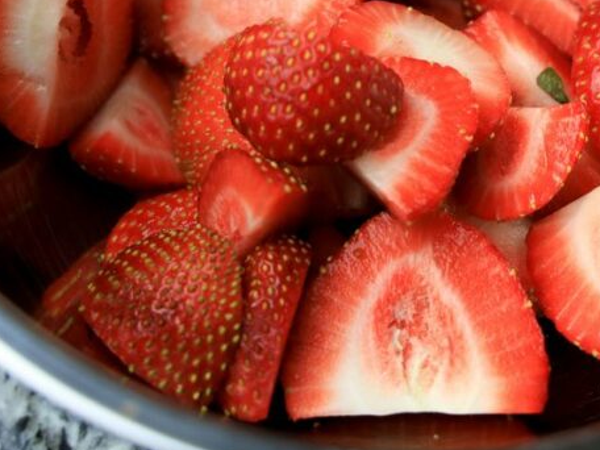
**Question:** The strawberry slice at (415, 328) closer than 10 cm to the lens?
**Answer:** No

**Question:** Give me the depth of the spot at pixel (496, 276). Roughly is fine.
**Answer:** 25 cm

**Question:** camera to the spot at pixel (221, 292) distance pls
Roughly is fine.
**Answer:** 24 cm

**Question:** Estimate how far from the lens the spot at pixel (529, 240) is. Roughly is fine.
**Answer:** 26 cm

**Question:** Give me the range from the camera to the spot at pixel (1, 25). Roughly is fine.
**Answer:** 26 cm

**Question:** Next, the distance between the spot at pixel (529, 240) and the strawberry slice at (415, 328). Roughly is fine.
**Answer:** 2 cm

